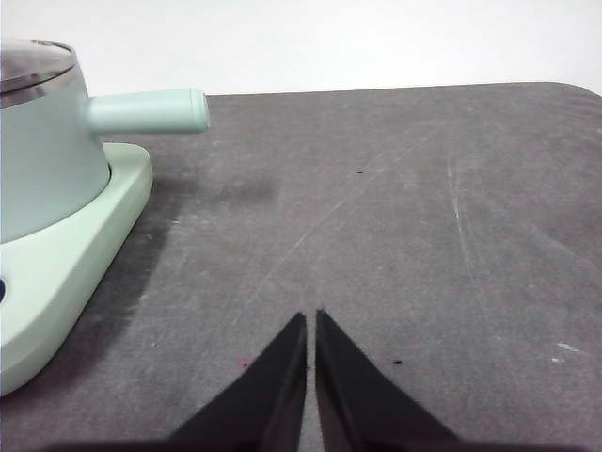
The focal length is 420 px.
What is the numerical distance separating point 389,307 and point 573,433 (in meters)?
0.119

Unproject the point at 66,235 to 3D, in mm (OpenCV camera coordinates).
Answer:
(-154, 7, 271)

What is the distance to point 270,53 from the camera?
66.1 centimetres

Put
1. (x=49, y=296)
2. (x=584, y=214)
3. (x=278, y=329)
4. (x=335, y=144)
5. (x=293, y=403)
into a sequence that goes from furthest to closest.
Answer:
1. (x=335, y=144)
2. (x=584, y=214)
3. (x=278, y=329)
4. (x=49, y=296)
5. (x=293, y=403)

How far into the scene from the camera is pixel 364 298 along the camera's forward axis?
29.6cm

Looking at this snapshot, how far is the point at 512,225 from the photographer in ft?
1.193

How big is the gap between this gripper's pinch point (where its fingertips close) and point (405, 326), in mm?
166

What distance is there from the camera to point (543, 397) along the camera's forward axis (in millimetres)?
229

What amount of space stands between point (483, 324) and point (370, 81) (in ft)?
1.665

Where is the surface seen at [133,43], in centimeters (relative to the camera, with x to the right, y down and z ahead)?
(-26.7, -27.6, 65.0)

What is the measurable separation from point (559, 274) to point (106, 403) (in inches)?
12.15

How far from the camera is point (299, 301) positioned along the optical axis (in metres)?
0.294

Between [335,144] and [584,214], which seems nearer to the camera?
[584,214]

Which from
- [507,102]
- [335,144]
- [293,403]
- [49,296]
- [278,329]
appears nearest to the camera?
[293,403]

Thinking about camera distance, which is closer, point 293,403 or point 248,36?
point 293,403

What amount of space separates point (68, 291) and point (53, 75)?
134 millimetres

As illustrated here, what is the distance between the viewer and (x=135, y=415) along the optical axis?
0.226 metres

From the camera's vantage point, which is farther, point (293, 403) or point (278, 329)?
point (278, 329)

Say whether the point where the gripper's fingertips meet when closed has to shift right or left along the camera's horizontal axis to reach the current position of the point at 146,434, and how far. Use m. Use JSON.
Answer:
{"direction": "left", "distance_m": 0.084}

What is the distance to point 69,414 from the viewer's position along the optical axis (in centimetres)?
22.8

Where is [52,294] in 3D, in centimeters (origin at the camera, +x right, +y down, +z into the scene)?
(-13.7, 3.7, 22.8)

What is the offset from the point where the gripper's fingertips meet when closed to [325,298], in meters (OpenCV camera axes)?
(0.011, 0.022, 0.173)

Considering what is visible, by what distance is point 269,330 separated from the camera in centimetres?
27.3

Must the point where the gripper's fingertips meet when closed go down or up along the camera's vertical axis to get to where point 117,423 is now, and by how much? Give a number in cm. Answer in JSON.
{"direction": "down", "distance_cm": 7.4}

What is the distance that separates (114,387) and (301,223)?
0.193 metres

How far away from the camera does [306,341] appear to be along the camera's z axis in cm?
11.5

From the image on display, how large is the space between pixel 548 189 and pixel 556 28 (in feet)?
1.255
